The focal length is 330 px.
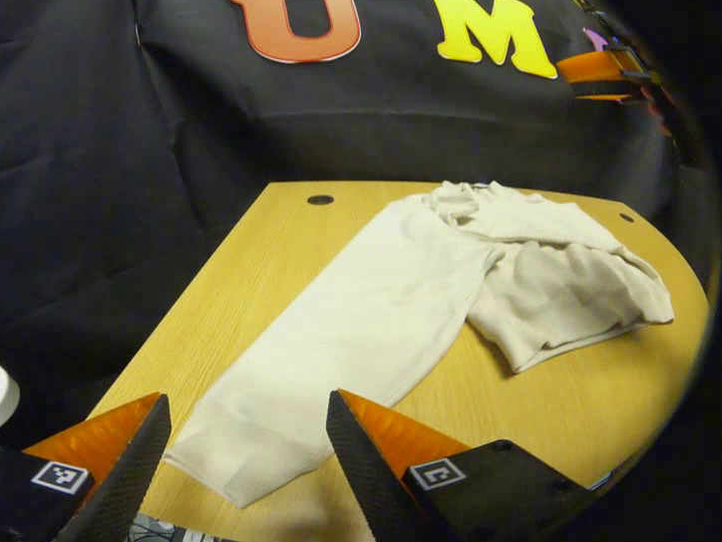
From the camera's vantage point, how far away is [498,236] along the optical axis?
440 millimetres

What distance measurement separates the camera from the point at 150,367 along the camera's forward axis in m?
0.225

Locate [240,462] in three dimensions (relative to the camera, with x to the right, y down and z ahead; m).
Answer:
(-0.066, 0.144, 0.165)

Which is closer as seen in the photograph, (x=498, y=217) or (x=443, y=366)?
(x=443, y=366)

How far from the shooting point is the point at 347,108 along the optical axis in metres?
0.637

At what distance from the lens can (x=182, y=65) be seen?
1.670 feet

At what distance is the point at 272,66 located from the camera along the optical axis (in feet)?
1.869

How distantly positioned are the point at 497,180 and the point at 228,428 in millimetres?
803

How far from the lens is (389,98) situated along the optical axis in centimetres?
62.5

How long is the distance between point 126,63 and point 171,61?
4.30 inches

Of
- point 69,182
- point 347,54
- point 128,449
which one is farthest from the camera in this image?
point 347,54

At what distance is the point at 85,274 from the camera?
0.494 metres

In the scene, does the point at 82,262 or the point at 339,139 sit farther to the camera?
the point at 339,139

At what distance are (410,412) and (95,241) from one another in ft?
2.236

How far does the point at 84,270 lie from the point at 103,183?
0.225m

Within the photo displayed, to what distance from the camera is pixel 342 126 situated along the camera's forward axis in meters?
0.662

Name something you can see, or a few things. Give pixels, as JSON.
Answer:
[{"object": "table", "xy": [556, 410]}]

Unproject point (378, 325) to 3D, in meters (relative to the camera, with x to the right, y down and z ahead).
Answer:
(0.018, 0.056, 0.292)
